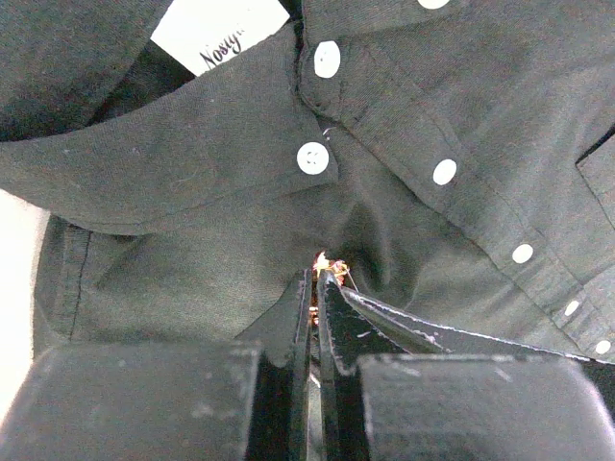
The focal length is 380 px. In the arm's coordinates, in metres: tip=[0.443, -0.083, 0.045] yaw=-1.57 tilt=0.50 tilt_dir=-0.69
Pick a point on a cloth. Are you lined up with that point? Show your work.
Cloth: pixel (188, 213)
Going straight down, the gripper lands at: (306, 264)
Gap right in the image: about -0.043 m
Gap up in the image: about 0.032 m
Image right, in the arm's axes = (cos(yaw), sin(yaw)) = (cos(-1.57), sin(-1.57)) = (0.001, -1.000)
Image up, in the arm's axes = (-sin(yaw), cos(yaw)) = (1.000, 0.001)
Move = gap right * image right + gap up * image up = -0.043 * (0.001, -1.000) + 0.032 * (1.000, 0.001) = (0.032, 0.043) m
Target = tip + move = (0.443, -0.083) + (0.032, 0.043) = (0.475, -0.040) m
Distance to move = sqrt(0.032^2 + 0.043^2) = 0.054 m
Lined up (within 0.02 m)? 0.054 >= 0.02, so no
